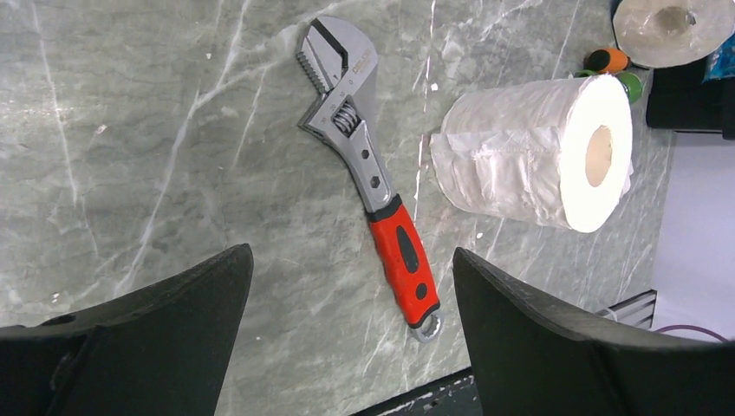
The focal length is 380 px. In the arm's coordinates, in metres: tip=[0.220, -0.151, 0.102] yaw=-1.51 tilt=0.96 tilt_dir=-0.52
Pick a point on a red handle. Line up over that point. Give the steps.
Red handle: pixel (399, 244)
Where the gripper would land: (260, 222)
Error right in the picture ≈ 0.096 m
Error up in the picture ≈ -0.023 m
Picture right, in the arm's axes = (cos(yaw), sin(yaw)) = (cos(-1.51), sin(-1.51)) = (0.061, -0.998)
Picture up, in the arm's axes = (-sin(yaw), cos(yaw)) = (0.998, 0.061)
Move = error right × picture right + error up × picture up = 0.096 × (0.061, -0.998) + (-0.023) × (0.998, 0.061) = (-0.017, -0.097) m
New position = tip + move = (0.220, -0.151) + (-0.017, -0.097) = (0.203, -0.248) m
Distance to move = √((-0.017)² + (-0.097)²) = 0.098 m
Lined up before the move (within 0.02 m)? 0.098 ≥ 0.02, so no
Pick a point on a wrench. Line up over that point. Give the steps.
Wrench: pixel (335, 54)
Where the gripper would land: (260, 222)
Error right in the picture ≈ 0.040 m
Error up in the picture ≈ 0.099 m
Picture right, in the arm's axes = (cos(yaw), sin(yaw)) = (cos(-1.51), sin(-1.51)) = (0.061, -0.998)
Picture up, in the arm's axes = (-sin(yaw), cos(yaw)) = (0.998, 0.061)
Move = error right × picture right + error up × picture up = 0.040 × (0.061, -0.998) + 0.099 × (0.998, 0.061) = (0.101, -0.034) m
New position = tip + move = (0.220, -0.151) + (0.101, -0.034) = (0.321, -0.185) m
Distance to move = √(0.101² + (-0.034)²) = 0.107 m
Lined up before the move (within 0.02 m)? 0.107 ≥ 0.02, so no
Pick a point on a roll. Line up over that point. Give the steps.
Roll: pixel (531, 145)
Where the gripper would land: (260, 222)
Error right in the picture ≈ 0.138 m
Error up in the picture ≈ 0.047 m
Picture right, in the arm's axes = (cos(yaw), sin(yaw)) = (cos(-1.51), sin(-1.51)) = (0.061, -0.998)
Picture up, in the arm's axes = (-sin(yaw), cos(yaw)) = (0.998, 0.061)
Move = error right × picture right + error up × picture up = 0.138 × (0.061, -0.998) + 0.047 × (0.998, 0.061) = (0.055, -0.135) m
New position = tip + move = (0.220, -0.151) + (0.055, -0.135) = (0.275, -0.286) m
Distance to move = √(0.055² + (-0.135)²) = 0.146 m
Lined up before the move (within 0.02 m)? 0.146 ≥ 0.02, so no
